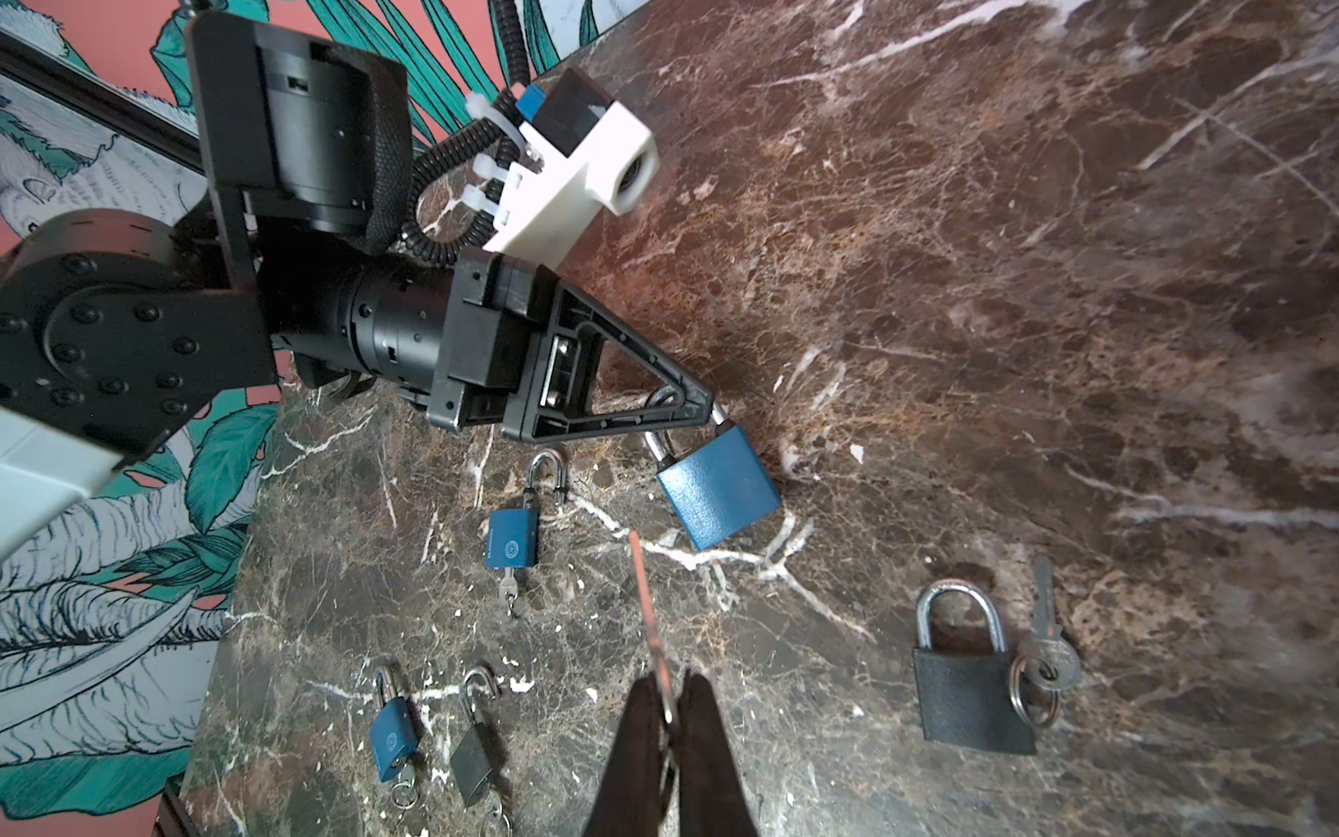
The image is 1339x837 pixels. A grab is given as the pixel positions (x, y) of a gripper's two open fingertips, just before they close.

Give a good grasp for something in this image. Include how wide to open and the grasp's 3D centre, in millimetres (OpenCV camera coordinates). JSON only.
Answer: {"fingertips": [[387, 785], [423, 721]], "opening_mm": 57, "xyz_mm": [-181, 209, 329]}

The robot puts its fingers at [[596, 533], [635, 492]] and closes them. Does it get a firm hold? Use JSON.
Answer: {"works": false, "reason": "misses"}

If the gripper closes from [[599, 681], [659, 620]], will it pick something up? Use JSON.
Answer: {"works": false, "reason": "finger_hits_object"}

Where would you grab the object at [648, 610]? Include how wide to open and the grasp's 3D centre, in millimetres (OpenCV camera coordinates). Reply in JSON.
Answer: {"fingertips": [[634, 665], [704, 589]], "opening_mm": 53, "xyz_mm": [2, 88, 227]}

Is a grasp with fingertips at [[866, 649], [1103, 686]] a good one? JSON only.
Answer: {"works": true}

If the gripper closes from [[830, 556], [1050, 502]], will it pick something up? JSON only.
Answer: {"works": false, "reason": "misses"}

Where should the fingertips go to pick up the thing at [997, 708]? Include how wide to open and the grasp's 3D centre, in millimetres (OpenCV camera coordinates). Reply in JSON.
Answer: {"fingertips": [[885, 651], [1072, 666]], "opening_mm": 56, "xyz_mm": [108, 74, 165]}

